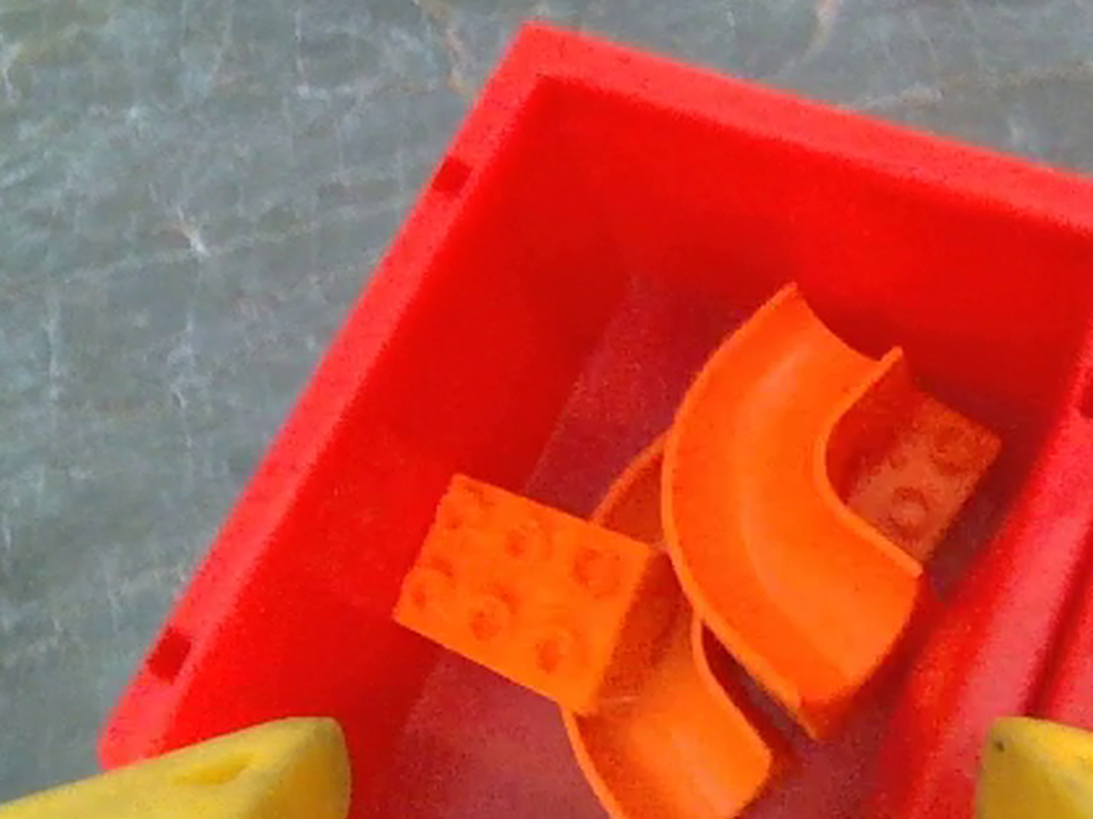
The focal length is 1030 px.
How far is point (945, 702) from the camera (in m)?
0.142
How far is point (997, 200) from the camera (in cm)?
16.0
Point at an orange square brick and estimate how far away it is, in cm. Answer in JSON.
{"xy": [526, 587], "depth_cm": 18.8}
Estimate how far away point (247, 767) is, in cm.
7.9
